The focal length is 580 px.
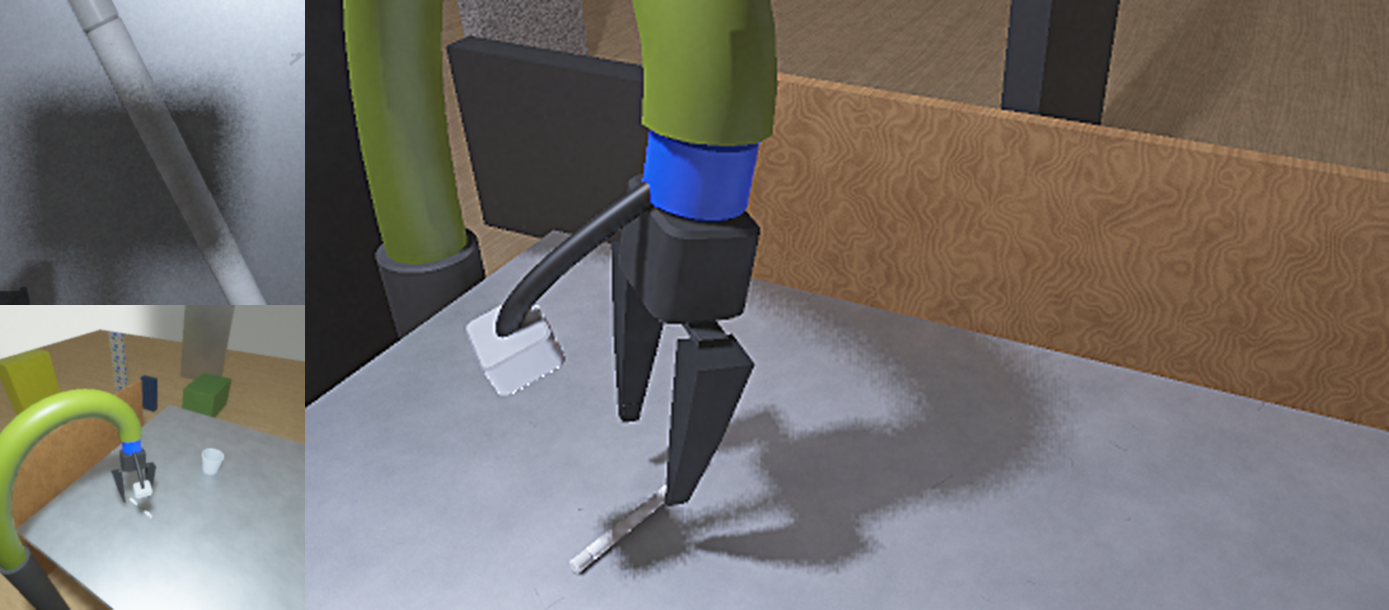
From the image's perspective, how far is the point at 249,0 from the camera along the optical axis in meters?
0.141

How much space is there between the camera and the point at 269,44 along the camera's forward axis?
14.3 cm

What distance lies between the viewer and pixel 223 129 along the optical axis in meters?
0.150

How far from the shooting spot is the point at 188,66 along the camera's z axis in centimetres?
14.6

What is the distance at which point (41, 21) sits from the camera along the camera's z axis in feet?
0.480

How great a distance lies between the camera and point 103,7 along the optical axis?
0.447 ft

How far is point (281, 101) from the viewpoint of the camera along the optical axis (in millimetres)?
147

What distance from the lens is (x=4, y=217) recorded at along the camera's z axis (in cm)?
16.2

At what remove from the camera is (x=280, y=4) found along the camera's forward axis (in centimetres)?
14.0
